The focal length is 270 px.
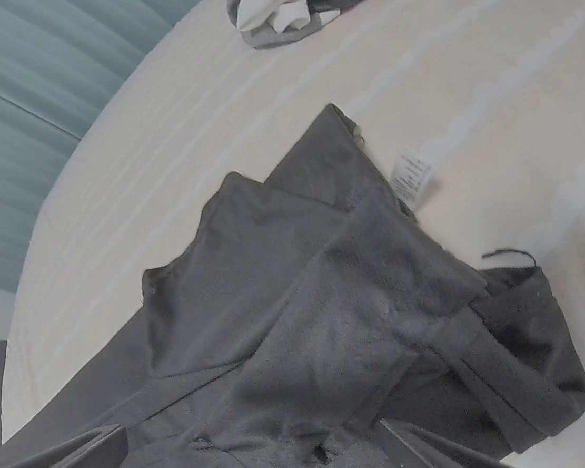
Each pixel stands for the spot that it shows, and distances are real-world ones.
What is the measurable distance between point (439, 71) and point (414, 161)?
0.111m

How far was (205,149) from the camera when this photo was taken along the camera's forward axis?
291 millimetres

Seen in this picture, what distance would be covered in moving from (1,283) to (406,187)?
2.829 metres

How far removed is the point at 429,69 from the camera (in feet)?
0.621

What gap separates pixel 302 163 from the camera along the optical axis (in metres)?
0.188

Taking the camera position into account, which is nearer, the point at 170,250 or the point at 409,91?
the point at 409,91

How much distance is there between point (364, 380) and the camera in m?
0.099

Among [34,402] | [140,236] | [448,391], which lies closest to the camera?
[448,391]

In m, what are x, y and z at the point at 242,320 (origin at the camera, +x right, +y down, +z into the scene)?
(-0.030, 0.053, 0.161)

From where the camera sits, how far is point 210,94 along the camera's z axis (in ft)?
1.151

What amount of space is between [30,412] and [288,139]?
2.285ft

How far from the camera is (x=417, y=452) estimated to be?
2.34 inches

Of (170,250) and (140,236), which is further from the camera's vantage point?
(140,236)

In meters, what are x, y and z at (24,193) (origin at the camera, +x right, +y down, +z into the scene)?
(-1.641, -0.353, 1.235)

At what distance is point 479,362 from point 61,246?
2.516ft

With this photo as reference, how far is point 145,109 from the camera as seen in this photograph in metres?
0.521

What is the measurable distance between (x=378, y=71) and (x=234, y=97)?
0.170 metres

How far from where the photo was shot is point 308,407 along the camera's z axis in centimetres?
10.3

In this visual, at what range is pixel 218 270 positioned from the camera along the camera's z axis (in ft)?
0.631

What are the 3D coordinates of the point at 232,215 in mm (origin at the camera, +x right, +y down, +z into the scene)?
(-45, -15, 208)

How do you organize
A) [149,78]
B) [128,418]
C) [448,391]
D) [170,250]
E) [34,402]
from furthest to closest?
[149,78] → [34,402] → [170,250] → [128,418] → [448,391]

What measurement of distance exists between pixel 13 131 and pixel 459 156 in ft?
6.129

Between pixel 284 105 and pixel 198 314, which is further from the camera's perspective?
pixel 284 105
